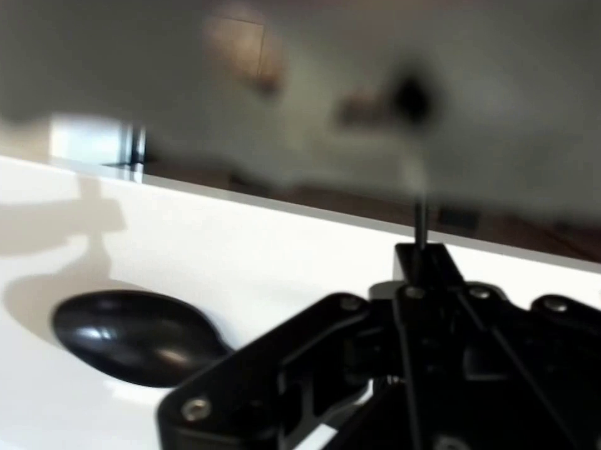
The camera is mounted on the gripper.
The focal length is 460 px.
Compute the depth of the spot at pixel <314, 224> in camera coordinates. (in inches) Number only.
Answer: 11.3
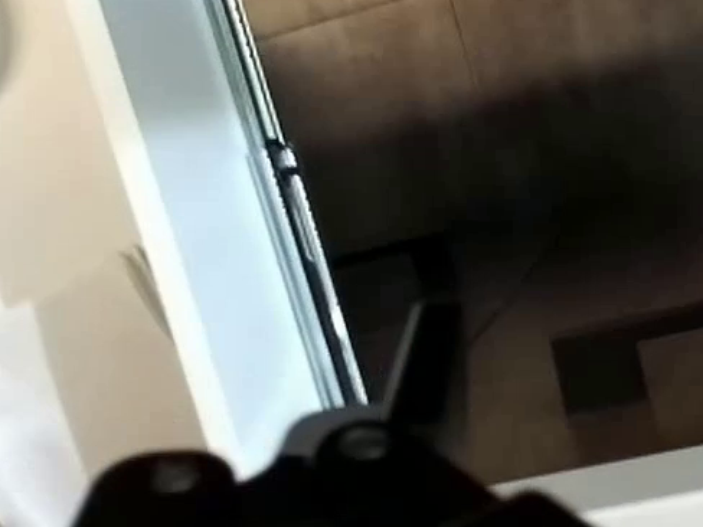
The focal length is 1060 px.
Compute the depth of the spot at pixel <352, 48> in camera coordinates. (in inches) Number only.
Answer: 47.7
